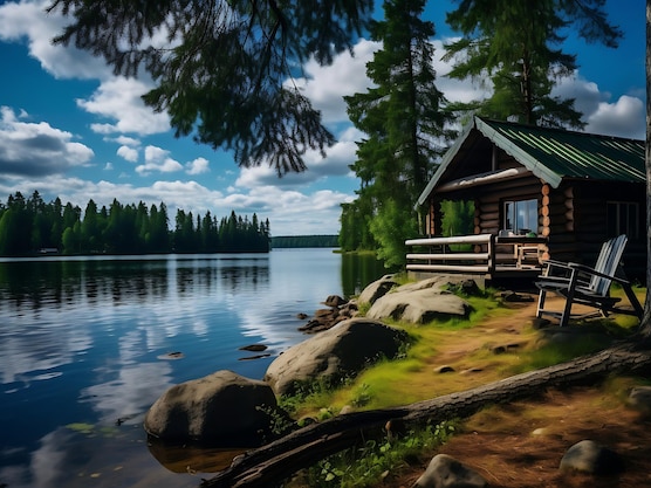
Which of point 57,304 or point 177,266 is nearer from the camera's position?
point 57,304

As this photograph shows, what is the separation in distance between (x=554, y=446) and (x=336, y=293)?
78.2ft

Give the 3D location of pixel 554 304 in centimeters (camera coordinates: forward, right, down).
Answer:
(1059, 505, 134)

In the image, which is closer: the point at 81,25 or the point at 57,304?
the point at 81,25

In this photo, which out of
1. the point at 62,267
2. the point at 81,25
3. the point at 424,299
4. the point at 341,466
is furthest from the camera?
the point at 62,267

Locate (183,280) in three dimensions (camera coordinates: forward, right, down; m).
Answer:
(37.40, -10.82, 2.77)

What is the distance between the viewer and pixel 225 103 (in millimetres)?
6652

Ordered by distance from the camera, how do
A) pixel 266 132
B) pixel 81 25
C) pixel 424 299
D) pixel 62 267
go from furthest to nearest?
pixel 62 267 > pixel 424 299 > pixel 266 132 > pixel 81 25

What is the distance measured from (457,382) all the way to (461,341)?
2.31m

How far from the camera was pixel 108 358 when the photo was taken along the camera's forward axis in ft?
40.0

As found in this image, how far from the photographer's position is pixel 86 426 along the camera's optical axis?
743 centimetres

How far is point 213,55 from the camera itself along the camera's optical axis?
6.41 meters

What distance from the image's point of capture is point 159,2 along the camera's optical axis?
5.65m

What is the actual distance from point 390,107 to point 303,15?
19.7 meters

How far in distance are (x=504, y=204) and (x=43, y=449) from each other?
51.4 ft

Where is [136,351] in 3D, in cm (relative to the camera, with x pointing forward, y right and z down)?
(1286, -494, 282)

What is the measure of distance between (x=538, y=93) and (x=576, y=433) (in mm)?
24084

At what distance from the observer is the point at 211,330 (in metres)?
15.7

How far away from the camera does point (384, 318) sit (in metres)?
10.5

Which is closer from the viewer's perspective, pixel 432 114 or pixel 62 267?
pixel 432 114

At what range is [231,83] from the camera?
6.64 metres

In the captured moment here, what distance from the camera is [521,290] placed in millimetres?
13226

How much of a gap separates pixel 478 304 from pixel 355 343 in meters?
4.64
